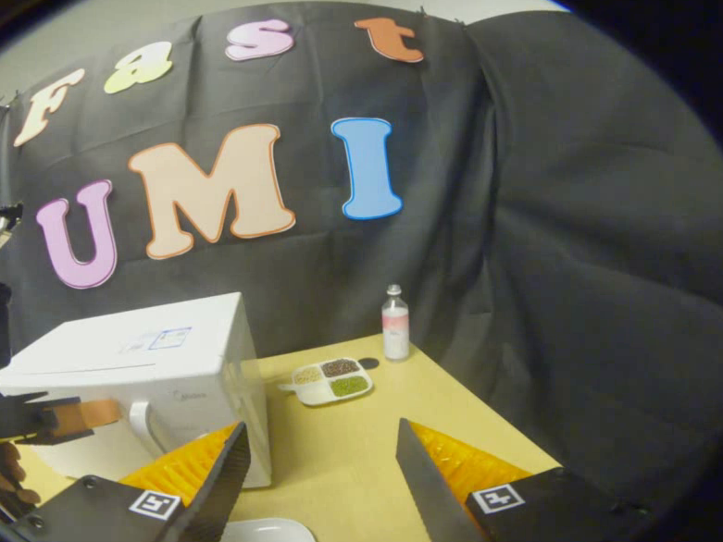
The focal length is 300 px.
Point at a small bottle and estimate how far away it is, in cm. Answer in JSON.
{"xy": [395, 322], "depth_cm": 66.0}
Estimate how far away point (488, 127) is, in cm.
65.6
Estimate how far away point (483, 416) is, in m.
0.442
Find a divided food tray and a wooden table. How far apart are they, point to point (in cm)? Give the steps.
Divided food tray: pixel (330, 381), depth ~ 63.6 cm
Wooden table: pixel (366, 463), depth ~ 40.0 cm
Gap in the image plane ~ 10.2 cm
Depth gap = 63.6 - 40.0 = 23.6 cm
Distance = sqrt(gap in the image plane**2 + depth gap**2) = sqrt(10.2**2 + 23.6**2) = 25.7 cm
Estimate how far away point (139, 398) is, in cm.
26.9
